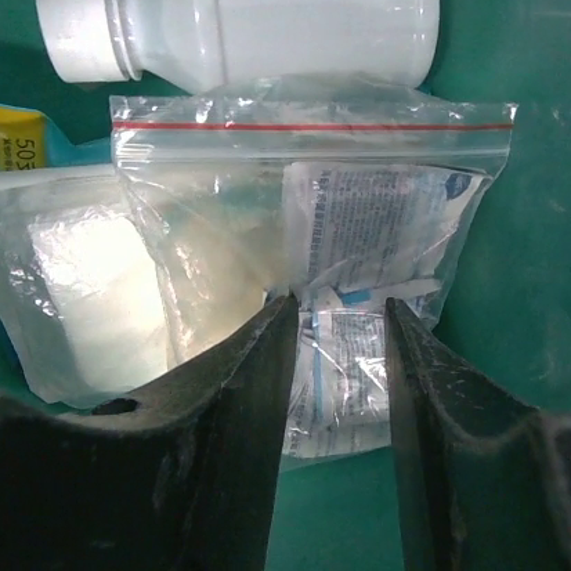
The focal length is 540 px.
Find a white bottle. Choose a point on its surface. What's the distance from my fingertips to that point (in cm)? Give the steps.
Where the fingertips would meet: at (365, 311), depth: about 14.9 cm
White bottle: at (228, 4), depth: about 13.0 cm
Forward = object depth - fingertip depth = 13.0 - 14.9 = -1.9 cm
Right of the fingertips: about -3.3 cm
Down from the fingertips: about -7.6 cm
Straight-line distance = sqrt(forward^2 + right^2 + down^2) = sqrt((-1.9)^2 + (-3.3)^2 + (-7.6)^2) = 8.5 cm
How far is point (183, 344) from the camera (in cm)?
14.9
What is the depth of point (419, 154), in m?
0.122
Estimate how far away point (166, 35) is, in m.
0.133
